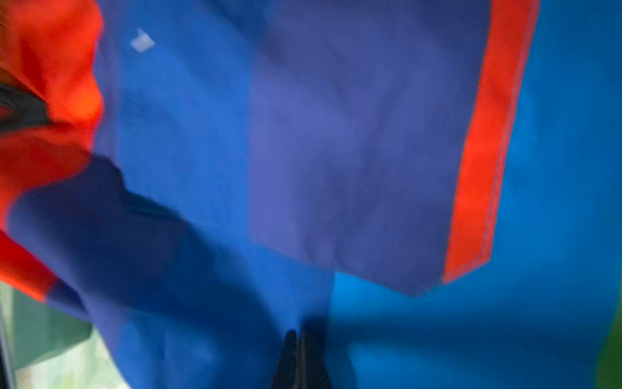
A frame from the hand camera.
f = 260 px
Query: Compared to the point at [504, 6], how much farther from the lens is the point at [199, 200] (centimetres)? A rough figure will do. Use a full sentence.
Result: The point at [199, 200] is more remote from the camera than the point at [504, 6] by 3 centimetres.
Query: Looking at this photo, what's the depth of the point at [167, 139] (centimetres)? A rough figure will do. Use a full sentence.
Result: The camera is separated from the point at [167, 139] by 10 centimetres.
Query: Depth to the point at [275, 166], please. (in centimetres) A rough figure will do. Use a full sentence.
Result: The image puts the point at [275, 166] at a depth of 8 centimetres.
